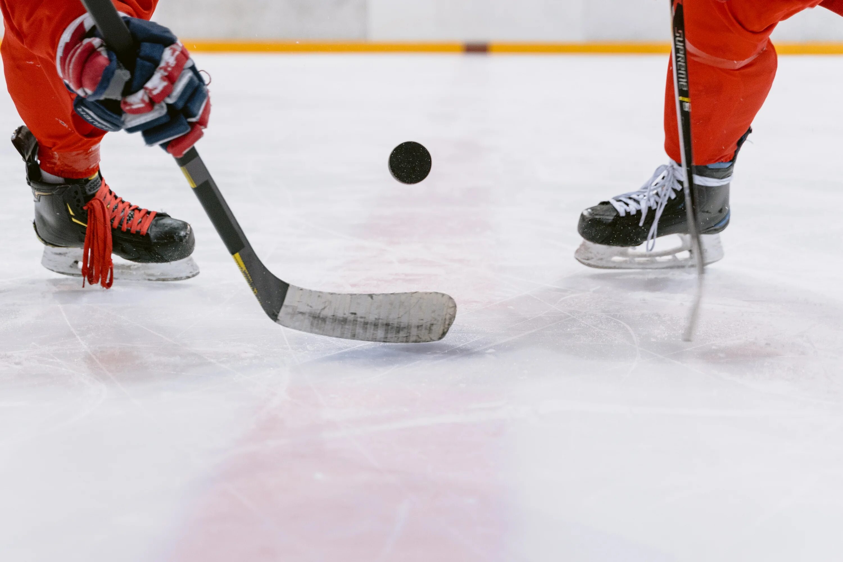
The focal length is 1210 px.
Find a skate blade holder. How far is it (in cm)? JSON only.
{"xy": [120, 266], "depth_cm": 224.6}
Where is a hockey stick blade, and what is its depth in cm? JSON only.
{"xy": [350, 308], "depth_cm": 191.5}
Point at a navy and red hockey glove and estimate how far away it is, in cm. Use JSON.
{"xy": [140, 88], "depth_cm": 174.5}
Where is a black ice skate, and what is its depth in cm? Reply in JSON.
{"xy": [103, 229], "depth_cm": 215.9}
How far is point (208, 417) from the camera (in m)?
1.69
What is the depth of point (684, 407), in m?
1.72
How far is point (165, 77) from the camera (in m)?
1.75
